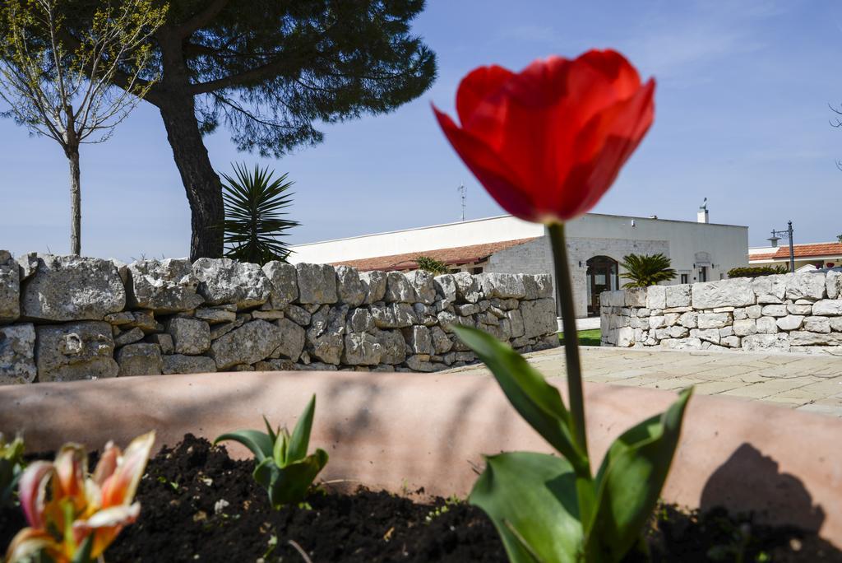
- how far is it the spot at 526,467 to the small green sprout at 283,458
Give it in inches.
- 9.8 in
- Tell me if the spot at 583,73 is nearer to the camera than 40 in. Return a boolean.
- True
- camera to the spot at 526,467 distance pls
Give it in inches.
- 30.4 in
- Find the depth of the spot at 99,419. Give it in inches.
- 37.9 in
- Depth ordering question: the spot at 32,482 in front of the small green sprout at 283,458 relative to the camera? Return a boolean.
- True
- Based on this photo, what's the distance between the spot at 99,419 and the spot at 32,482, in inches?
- 9.5 in
